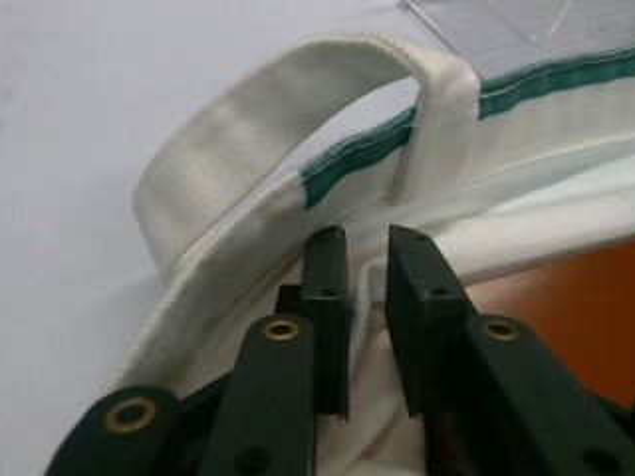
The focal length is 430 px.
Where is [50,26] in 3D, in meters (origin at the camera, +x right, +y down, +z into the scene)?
(-0.143, -0.113, 0.230)

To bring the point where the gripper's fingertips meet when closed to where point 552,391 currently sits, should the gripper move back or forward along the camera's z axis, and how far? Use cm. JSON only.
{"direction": "back", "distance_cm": 5.8}

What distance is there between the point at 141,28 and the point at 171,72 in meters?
0.043

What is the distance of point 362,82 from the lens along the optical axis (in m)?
0.099

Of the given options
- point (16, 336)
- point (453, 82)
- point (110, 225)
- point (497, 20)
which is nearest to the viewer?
point (453, 82)

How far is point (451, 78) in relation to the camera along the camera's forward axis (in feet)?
0.271

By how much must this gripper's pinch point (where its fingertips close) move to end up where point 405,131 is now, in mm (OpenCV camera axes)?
(8, -30, -21)

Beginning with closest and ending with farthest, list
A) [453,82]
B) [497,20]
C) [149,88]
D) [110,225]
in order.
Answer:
[453,82], [110,225], [149,88], [497,20]

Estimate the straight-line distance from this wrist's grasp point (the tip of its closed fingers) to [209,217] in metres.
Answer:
0.042

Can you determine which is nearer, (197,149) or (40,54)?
(197,149)

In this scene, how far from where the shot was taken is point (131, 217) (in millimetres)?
168

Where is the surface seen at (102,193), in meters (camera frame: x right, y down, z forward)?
(-0.086, -0.018, 0.172)

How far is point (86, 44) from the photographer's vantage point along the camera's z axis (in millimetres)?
224

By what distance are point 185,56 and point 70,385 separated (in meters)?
0.171

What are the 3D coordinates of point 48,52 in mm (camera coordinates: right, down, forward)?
(-136, -94, 218)

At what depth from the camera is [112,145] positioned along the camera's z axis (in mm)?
187

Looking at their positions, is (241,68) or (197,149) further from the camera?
(241,68)

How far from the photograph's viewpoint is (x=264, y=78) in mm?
95

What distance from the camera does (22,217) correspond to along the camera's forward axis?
0.534 feet

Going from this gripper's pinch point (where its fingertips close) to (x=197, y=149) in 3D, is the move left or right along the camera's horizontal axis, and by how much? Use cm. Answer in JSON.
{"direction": "left", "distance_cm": 3.9}

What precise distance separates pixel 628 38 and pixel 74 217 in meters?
0.353

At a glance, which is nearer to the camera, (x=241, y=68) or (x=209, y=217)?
(x=209, y=217)

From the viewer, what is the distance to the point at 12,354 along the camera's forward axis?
135 millimetres

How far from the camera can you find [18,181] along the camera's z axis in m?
0.172

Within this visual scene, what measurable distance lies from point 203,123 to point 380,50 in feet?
0.140

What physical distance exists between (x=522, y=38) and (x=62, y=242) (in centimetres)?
28.5
